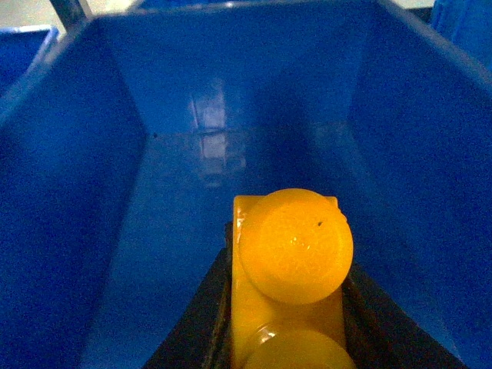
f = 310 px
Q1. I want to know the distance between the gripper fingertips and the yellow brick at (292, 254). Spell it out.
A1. three centimetres

